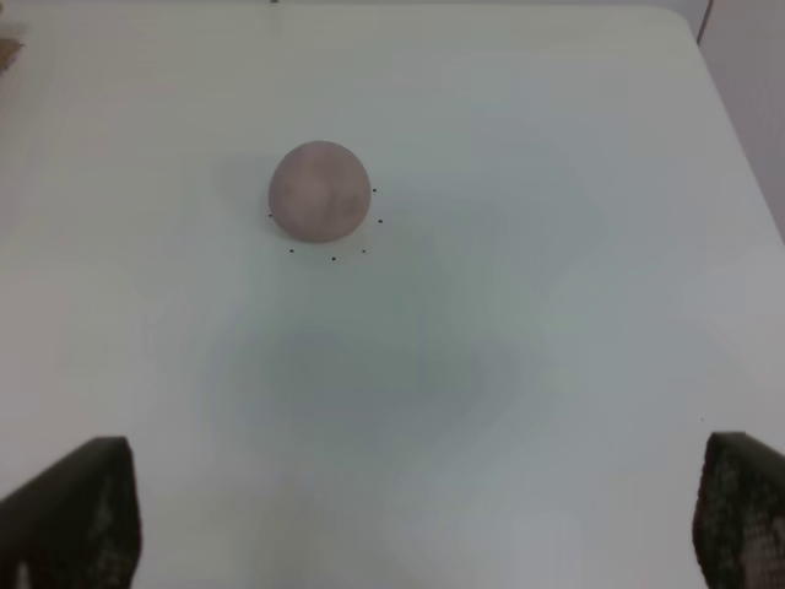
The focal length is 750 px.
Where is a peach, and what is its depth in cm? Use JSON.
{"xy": [320, 187], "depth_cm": 46.2}
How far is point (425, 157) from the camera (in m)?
0.55
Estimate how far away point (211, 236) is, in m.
0.49
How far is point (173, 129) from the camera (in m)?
0.56
